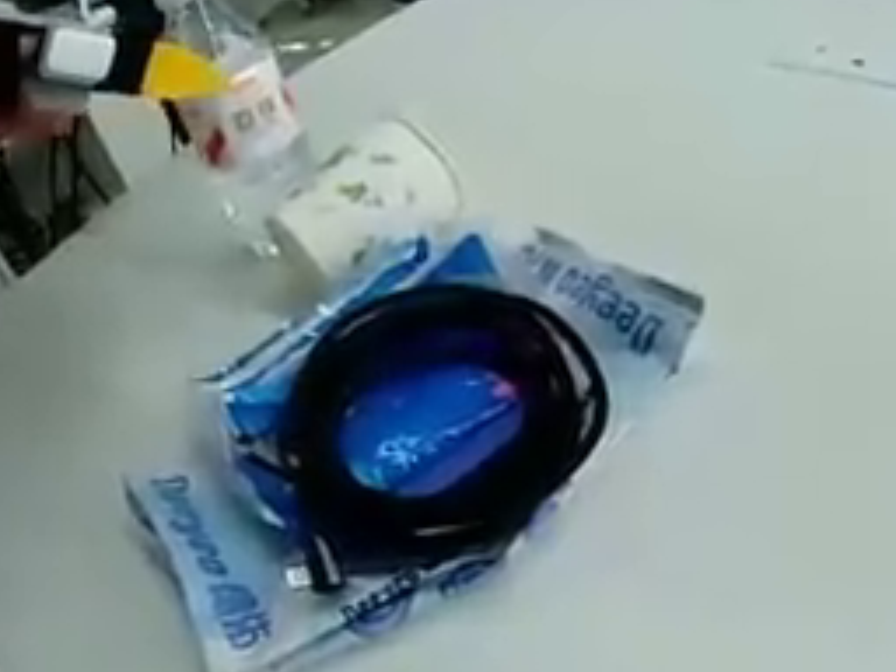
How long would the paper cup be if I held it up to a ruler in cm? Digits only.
8.8
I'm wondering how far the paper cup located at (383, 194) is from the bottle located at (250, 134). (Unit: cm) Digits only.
8.7
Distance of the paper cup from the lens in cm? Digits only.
33.3
